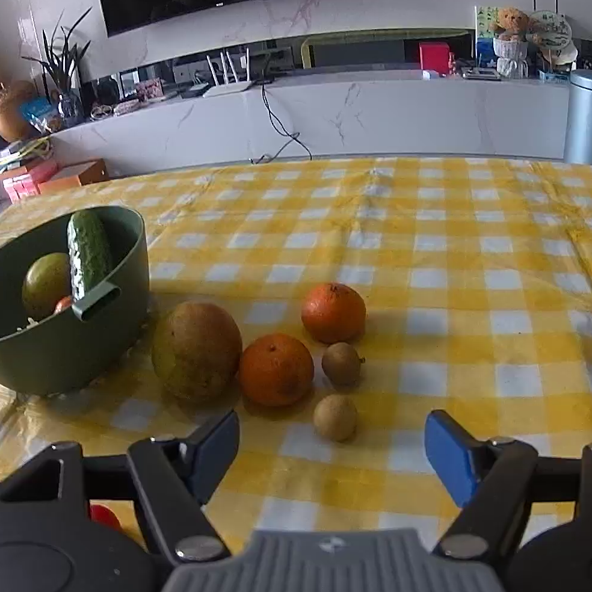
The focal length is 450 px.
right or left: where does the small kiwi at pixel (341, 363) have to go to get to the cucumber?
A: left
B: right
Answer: A
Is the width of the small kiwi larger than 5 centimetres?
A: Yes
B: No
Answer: B
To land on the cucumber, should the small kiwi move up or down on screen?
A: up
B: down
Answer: A
